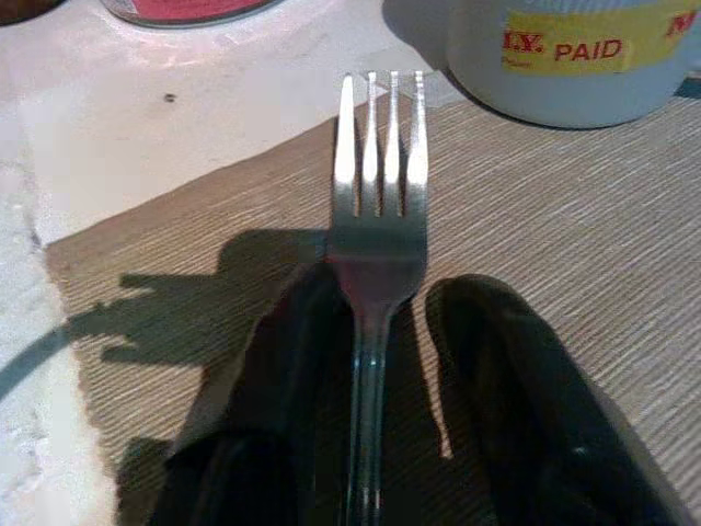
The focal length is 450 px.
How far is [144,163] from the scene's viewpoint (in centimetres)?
14.2

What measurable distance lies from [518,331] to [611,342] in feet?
0.12

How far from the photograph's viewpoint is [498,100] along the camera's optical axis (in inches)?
5.45

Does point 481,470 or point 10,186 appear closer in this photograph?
point 481,470

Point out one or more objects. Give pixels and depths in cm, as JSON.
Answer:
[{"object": "silver fork", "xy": [379, 243], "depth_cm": 11.8}]

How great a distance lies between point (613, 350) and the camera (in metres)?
0.10

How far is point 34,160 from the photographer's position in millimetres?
147

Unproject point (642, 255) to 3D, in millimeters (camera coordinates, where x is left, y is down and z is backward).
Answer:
(-71, -1, -110)

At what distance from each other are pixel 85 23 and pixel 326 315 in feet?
0.65

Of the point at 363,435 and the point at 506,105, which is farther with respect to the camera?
the point at 506,105

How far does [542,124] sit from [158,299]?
12.3 centimetres

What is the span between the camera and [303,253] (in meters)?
0.12

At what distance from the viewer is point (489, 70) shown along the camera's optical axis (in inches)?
5.29

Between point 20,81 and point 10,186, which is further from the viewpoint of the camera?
point 20,81

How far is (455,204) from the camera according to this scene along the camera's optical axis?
12.2cm

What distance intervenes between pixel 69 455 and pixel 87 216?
69 millimetres

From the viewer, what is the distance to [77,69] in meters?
0.18

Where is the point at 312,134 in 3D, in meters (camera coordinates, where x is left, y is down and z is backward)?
(0.014, -0.041, -0.144)
